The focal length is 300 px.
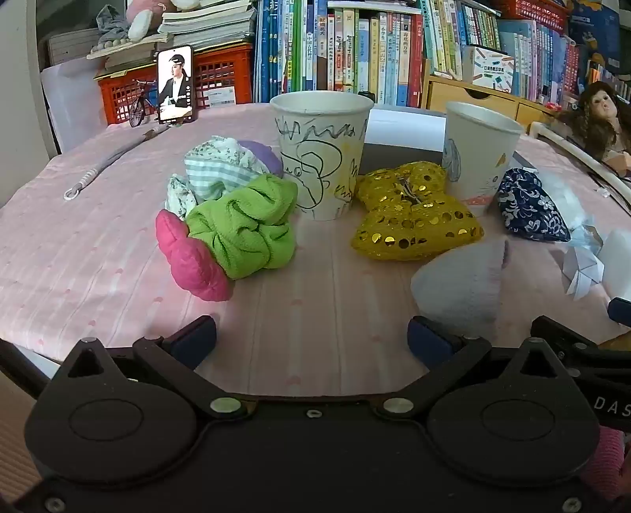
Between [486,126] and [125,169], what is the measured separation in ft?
1.33

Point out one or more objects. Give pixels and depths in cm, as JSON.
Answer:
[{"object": "blue floral pouch", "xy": [529, 209], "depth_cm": 20.5}, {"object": "grey box", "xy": [402, 138], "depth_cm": 38.3}, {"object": "phone", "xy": [176, 85], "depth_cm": 46.0}, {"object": "pink padded flower", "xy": [189, 259], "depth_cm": 13.1}, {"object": "green scrunchie", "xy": [247, 227], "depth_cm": 15.7}, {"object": "rolled lilac cloth", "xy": [462, 286], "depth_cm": 12.9}]

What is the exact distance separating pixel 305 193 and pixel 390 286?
3.65 inches

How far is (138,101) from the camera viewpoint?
0.50 m

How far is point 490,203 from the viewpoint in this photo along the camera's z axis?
236mm

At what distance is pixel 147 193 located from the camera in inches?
10.52

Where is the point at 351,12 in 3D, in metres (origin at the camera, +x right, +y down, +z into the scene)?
(0.079, -0.492, 0.464)

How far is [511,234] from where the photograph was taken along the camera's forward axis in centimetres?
21.4

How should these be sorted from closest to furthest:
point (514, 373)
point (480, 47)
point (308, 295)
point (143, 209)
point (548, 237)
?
point (514, 373) < point (308, 295) < point (548, 237) < point (143, 209) < point (480, 47)

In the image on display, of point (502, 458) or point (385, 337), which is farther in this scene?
point (385, 337)

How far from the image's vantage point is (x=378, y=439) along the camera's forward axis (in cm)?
4.9

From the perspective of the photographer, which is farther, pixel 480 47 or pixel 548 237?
pixel 480 47

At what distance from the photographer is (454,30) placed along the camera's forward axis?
0.49m

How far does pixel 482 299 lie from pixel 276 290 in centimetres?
11.3

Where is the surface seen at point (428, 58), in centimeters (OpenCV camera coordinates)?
(25.8, -42.5, 52.3)

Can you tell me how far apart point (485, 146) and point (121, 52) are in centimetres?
69.3

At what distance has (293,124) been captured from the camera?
179mm

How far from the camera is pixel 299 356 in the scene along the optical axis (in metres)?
0.14
